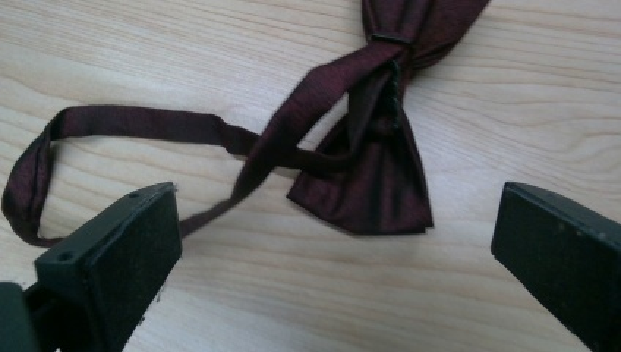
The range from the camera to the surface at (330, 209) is 132 millimeters.
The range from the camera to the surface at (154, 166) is 145 millimeters.
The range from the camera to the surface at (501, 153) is 135 millimeters.
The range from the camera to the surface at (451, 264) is 132 millimeters.
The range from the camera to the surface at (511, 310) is 128 millimeters.
